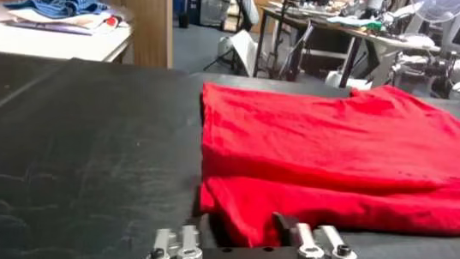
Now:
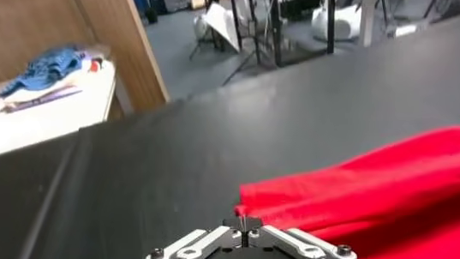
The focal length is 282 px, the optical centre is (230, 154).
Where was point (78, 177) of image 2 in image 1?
[51, 91]
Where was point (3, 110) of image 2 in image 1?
[4, 22]
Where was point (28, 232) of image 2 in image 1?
out of view
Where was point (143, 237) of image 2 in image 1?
[92, 154]
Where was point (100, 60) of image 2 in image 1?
[120, 19]
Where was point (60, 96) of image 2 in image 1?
[66, 31]
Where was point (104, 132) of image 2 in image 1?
[95, 68]
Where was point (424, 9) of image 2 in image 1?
hidden
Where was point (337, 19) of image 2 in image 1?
[348, 84]
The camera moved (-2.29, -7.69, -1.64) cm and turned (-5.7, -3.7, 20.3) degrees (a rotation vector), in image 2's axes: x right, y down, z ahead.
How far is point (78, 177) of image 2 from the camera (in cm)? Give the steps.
In image 1: (51, 91)
Lens distortion: small
With the camera's turn undone = (51, 91) rotated by (5.7, 3.7, -20.3) degrees = (58, 127)
Disparity in y = 127 - 177 = -50 px
Pixels from centre = 127 - 154 = -27 px
Depth = (focal length * move down - pixels from centre * move ahead) / disparity = (282 * (-7.69) - (-27) * (-1.64)) / (-50) = (-2168.58 - 44.28) / (-50) = -2212.86 / (-50) = 44.3 cm
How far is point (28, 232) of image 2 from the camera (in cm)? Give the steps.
In image 1: out of view, so can't triangulate
Depth ≈ 36.7 cm
